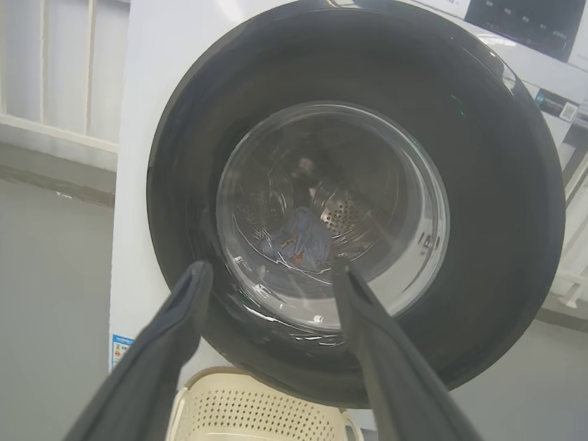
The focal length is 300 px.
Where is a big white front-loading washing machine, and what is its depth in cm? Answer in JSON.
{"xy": [338, 135], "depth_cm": 38.6}
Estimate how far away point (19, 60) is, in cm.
91.7
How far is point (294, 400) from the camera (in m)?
0.53
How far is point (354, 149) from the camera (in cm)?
39.4
